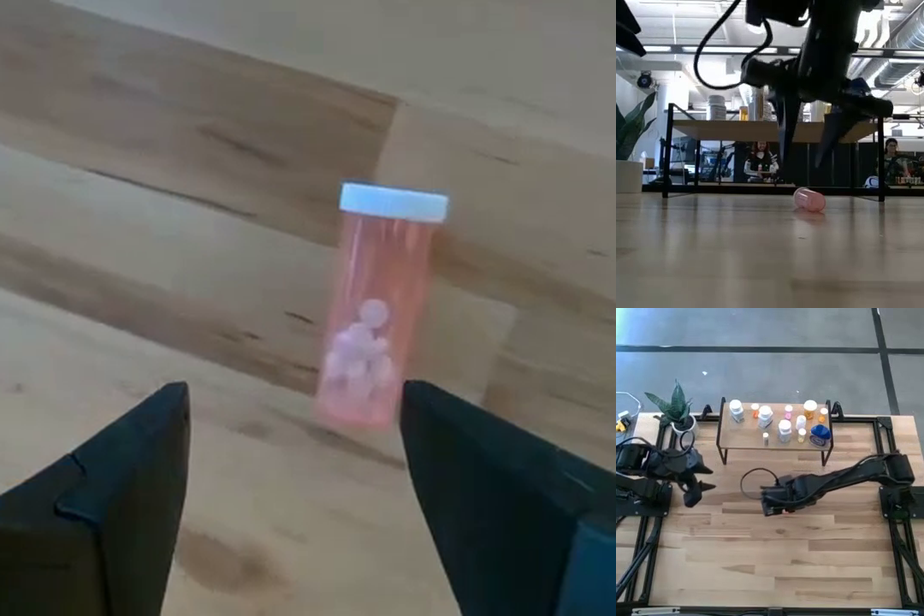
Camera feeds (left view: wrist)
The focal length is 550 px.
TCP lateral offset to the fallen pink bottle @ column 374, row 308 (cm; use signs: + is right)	2.5
